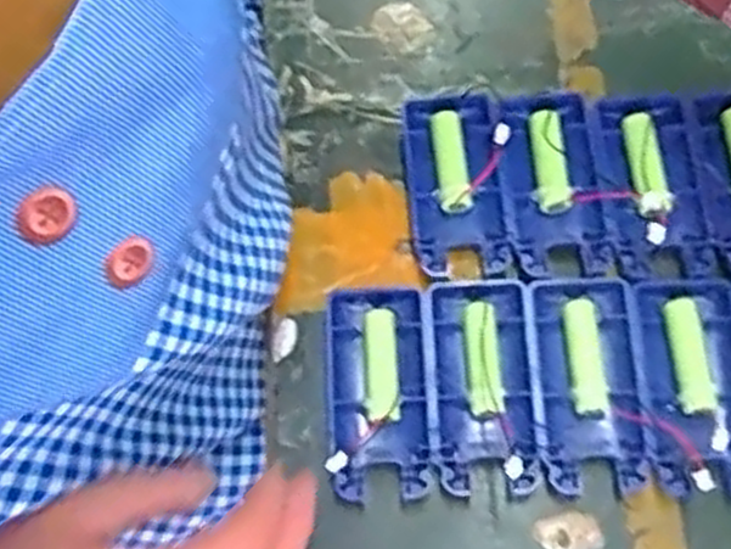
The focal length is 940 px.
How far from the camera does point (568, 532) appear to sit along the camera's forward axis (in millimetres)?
397

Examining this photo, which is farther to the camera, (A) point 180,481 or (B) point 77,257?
(A) point 180,481

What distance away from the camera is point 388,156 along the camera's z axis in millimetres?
469

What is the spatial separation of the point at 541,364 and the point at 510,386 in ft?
0.058

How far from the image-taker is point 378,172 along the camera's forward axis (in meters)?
0.467

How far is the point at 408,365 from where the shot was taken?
1.373ft

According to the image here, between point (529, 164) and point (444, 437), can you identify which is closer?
point (444, 437)

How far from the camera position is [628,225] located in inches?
17.33

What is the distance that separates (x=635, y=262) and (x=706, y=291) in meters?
0.033

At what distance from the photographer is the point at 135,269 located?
11.06 inches

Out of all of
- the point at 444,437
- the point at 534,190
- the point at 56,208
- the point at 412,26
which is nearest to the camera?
the point at 56,208

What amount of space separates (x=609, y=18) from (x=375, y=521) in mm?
284

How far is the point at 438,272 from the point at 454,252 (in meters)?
0.015

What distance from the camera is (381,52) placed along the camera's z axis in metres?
0.495

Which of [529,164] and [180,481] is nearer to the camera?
[180,481]

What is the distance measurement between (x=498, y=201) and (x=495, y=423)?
0.351 feet

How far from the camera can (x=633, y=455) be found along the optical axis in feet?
1.318

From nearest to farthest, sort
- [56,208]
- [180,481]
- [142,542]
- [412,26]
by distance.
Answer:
[56,208] < [142,542] < [180,481] < [412,26]

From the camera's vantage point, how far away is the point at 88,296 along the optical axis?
0.272 meters

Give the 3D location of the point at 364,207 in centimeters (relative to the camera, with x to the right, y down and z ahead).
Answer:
(-0.1, -3.3, 46.3)

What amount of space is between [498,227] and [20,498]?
0.244 metres

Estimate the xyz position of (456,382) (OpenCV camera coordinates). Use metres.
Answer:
(0.040, 0.048, 0.415)

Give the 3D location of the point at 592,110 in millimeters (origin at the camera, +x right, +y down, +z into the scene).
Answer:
(111, -80, 461)
